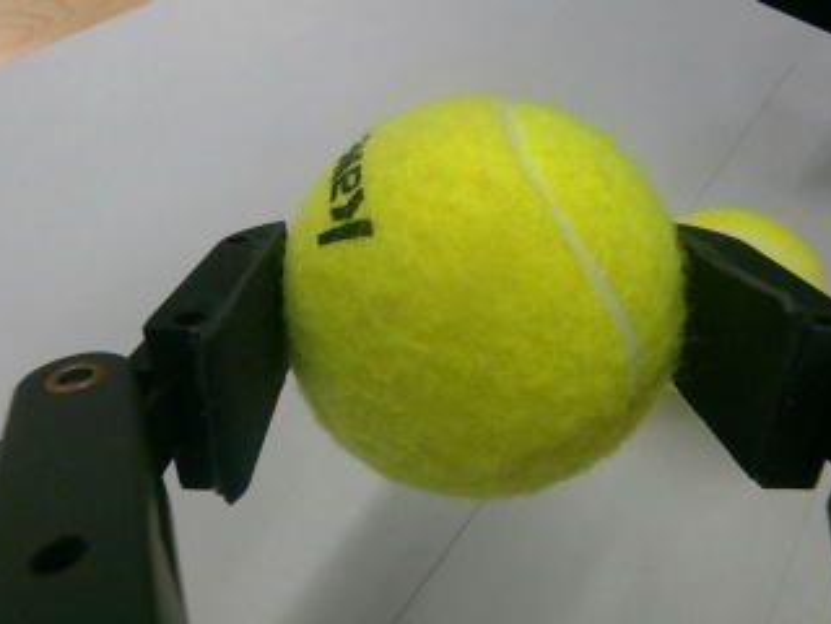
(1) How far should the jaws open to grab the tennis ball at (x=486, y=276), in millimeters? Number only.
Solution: 63
